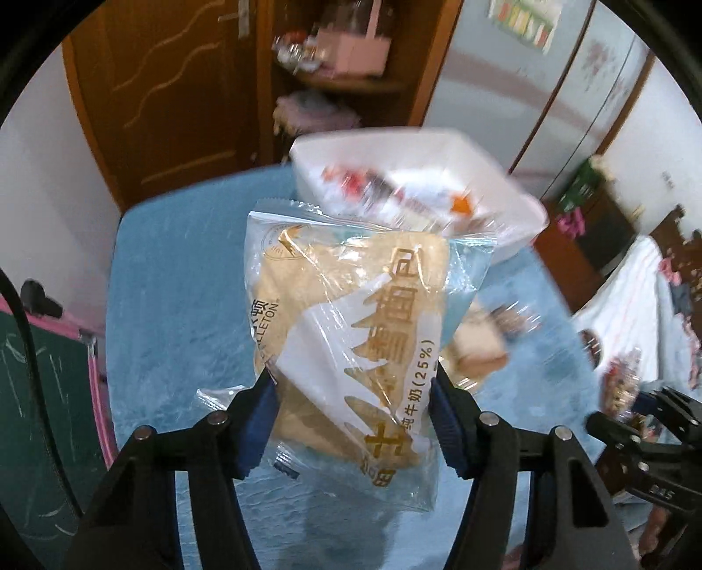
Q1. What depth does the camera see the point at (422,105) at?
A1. ~61.3 cm

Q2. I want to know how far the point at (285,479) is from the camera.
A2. ~18.7 cm

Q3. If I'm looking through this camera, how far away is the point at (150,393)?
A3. ~19.8 cm

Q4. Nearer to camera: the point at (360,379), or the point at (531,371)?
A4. The point at (360,379)

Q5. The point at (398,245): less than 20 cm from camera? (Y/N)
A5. Y

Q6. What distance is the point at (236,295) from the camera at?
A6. ~26.1 cm

